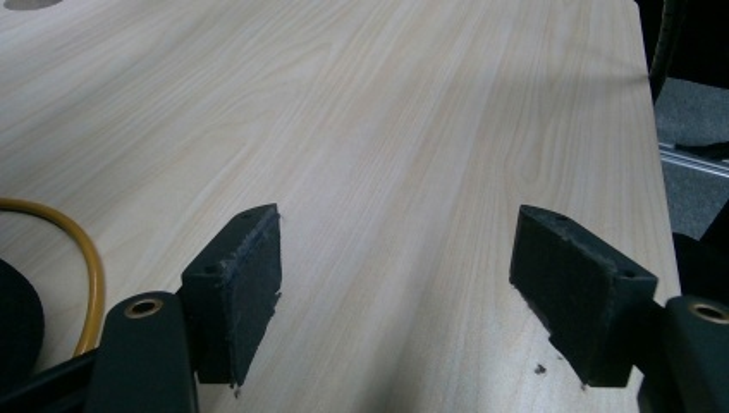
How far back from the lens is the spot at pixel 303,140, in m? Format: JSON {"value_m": 0.223}
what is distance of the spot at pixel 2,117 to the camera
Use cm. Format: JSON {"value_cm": 22.8}
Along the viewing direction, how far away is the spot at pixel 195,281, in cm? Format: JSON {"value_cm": 6.8}
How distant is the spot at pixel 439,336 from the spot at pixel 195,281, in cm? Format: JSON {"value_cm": 11.0}
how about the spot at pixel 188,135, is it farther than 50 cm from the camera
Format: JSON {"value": false}
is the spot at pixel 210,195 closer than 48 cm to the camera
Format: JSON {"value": true}
